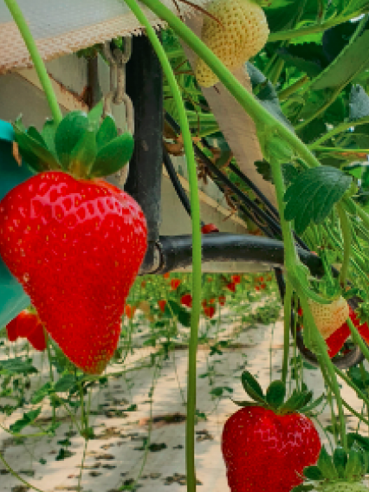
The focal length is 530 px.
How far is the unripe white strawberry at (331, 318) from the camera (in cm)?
40.4
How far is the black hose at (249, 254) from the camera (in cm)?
31.5
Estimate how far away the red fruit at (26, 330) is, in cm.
84.4
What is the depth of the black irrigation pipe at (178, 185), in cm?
43.7
